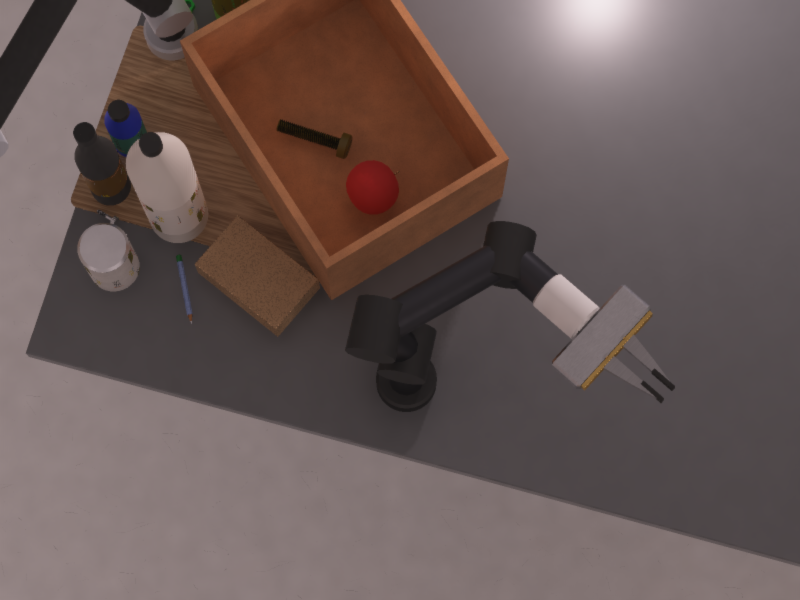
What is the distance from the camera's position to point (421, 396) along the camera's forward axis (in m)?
2.503

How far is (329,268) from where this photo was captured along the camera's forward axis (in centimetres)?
241.7

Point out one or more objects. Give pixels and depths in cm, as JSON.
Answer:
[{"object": "box", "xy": [257, 275], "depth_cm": 253.3}]

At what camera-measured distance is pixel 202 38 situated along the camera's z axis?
2503 mm

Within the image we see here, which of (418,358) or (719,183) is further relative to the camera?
(719,183)

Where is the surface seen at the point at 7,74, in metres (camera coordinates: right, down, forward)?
(-0.522, -0.300, 2.324)

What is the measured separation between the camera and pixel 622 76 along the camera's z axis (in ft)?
8.751

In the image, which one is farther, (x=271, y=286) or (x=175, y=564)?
(x=175, y=564)

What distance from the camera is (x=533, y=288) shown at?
2.293 metres

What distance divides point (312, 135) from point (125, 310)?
1.245 feet

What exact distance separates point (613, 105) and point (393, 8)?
1.246ft

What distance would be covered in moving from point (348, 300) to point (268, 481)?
2.991 ft

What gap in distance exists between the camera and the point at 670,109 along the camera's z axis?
265.3 cm

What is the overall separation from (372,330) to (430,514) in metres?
1.210

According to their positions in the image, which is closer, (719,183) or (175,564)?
(719,183)

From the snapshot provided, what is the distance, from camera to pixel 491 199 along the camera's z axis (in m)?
2.591

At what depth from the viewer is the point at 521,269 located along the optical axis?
2.298 metres

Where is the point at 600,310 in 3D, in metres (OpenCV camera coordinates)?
(0.262, 0.014, 2.282)
